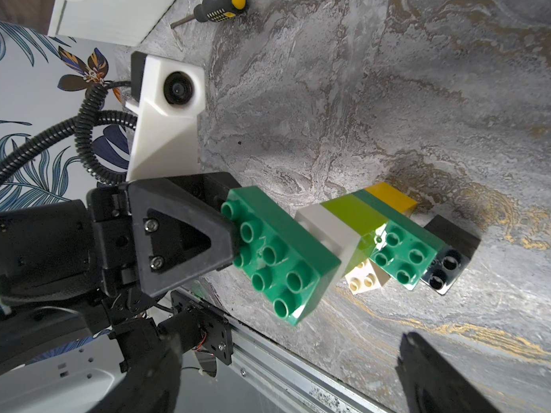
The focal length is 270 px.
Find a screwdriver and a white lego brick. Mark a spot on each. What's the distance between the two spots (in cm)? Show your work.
Screwdriver: at (225, 2), depth ≈ 28.3 cm
White lego brick: at (339, 238), depth ≈ 13.5 cm
Difference in the image plane ≈ 23.4 cm
Depth difference = 28.3 − 13.5 = 14.8 cm
Total distance = √(difference in the image plane² + depth difference²) = √(23.4² + 14.8²) = 27.7 cm
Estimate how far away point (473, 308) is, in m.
0.20
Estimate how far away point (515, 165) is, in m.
0.17
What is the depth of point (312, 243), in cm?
11.8
